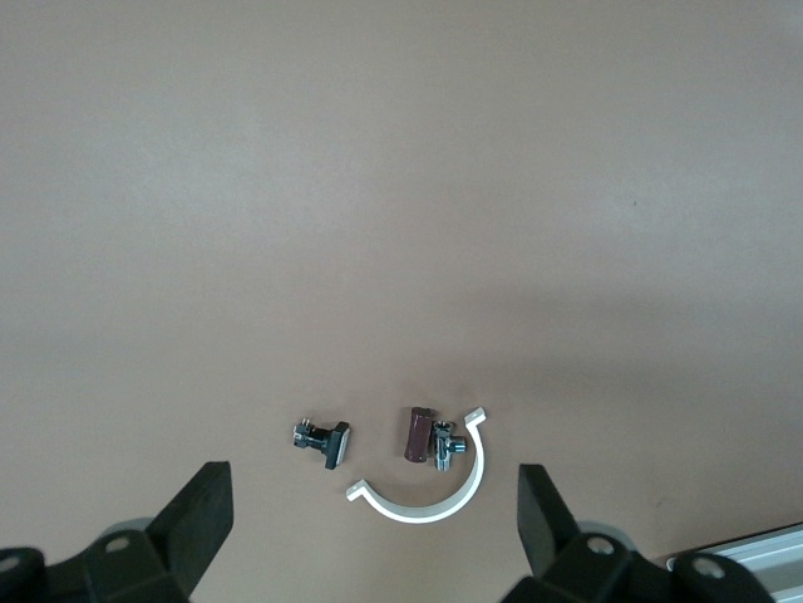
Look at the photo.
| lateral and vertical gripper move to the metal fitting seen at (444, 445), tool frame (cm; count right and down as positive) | 5.7, 14.3 |
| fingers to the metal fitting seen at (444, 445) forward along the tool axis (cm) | 41.5 |
